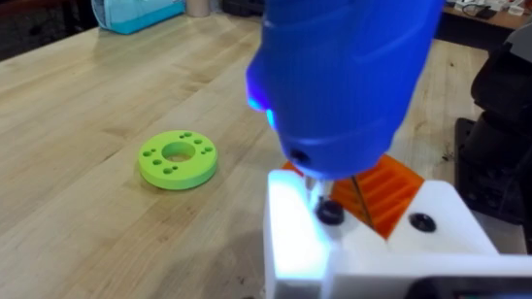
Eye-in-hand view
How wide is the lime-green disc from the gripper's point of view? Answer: 87 mm
